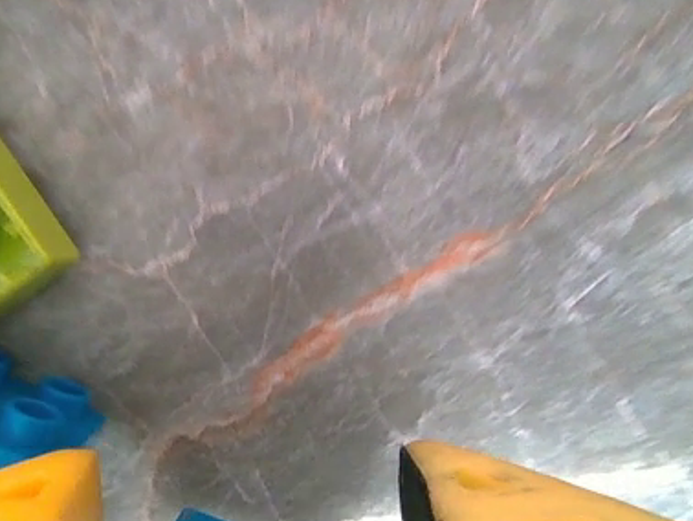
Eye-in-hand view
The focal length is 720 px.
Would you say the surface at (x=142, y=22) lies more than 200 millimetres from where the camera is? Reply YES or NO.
NO.
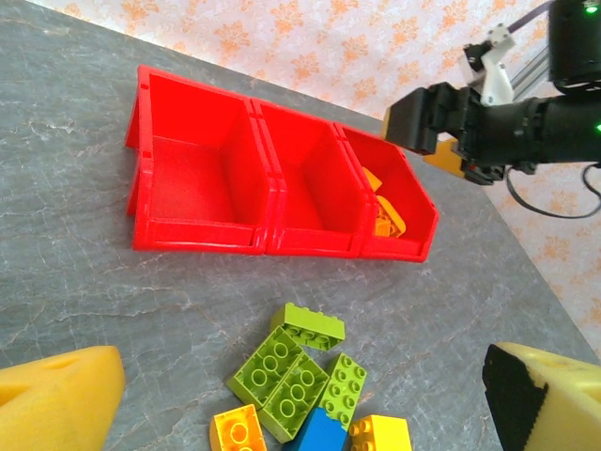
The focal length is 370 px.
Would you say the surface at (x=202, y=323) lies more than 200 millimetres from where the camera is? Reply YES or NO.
YES.
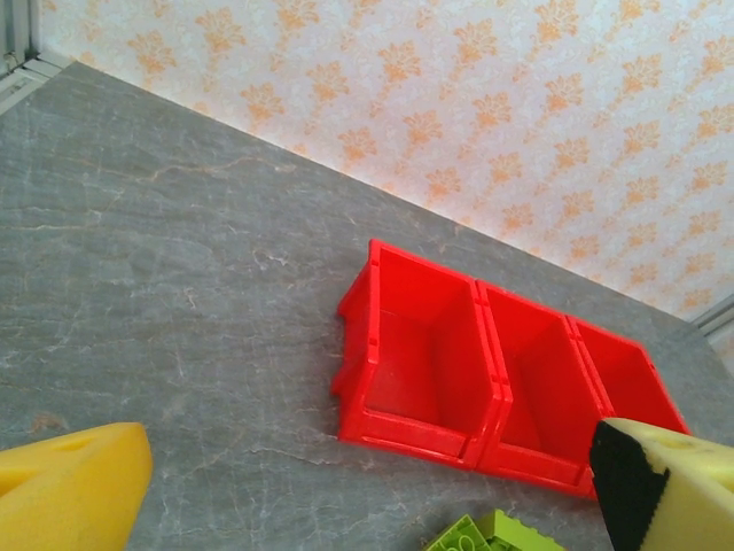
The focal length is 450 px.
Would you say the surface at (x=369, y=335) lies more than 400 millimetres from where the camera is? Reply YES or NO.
NO.
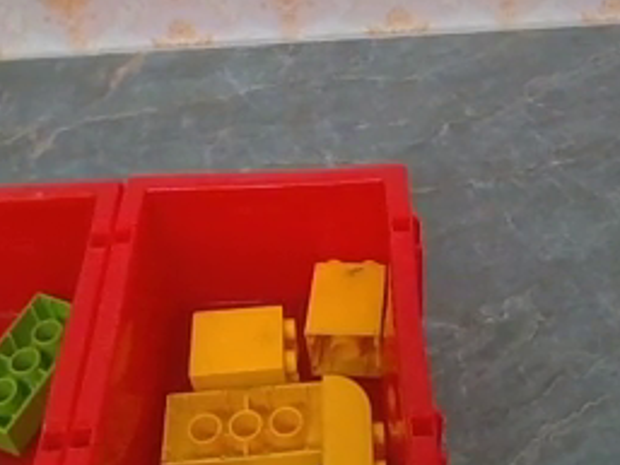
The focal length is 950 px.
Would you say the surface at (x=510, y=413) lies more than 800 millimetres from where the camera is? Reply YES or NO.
NO.
